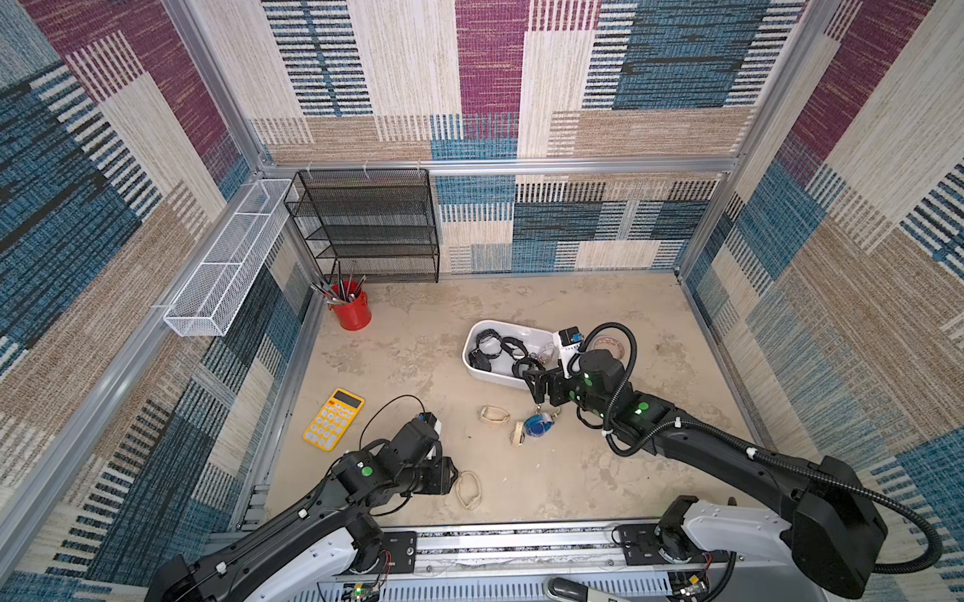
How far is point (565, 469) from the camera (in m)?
0.855
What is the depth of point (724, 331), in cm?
107.2
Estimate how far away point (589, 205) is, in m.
1.086
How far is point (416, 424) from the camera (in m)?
0.644
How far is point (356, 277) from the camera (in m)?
1.053
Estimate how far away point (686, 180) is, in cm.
102.2
